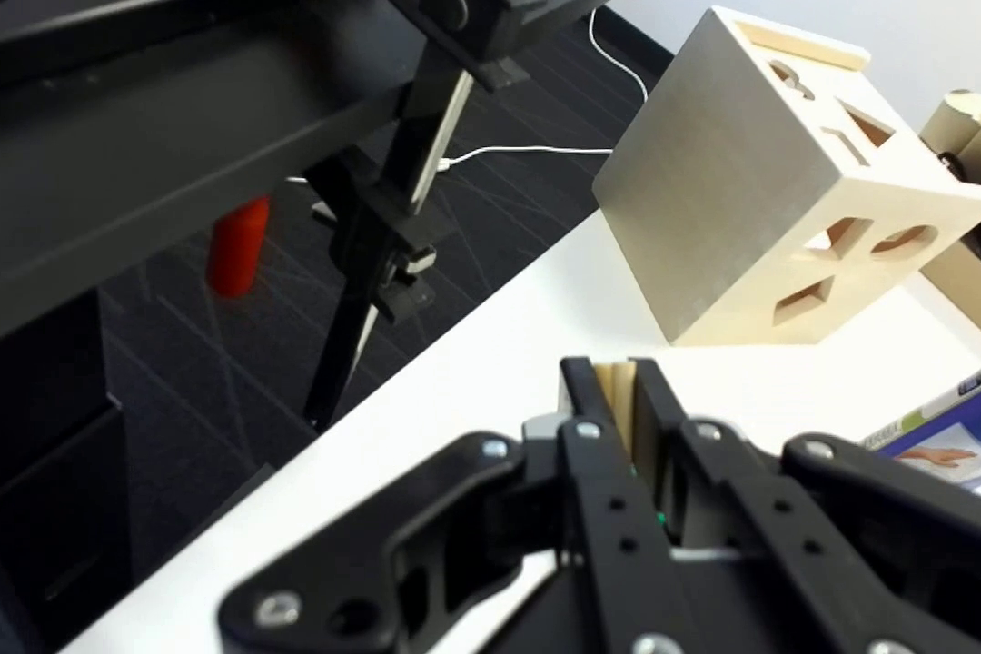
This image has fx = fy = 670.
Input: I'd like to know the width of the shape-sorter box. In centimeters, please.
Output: Approximately 20.8 centimetres
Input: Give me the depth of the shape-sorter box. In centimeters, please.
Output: Approximately 37.8 centimetres
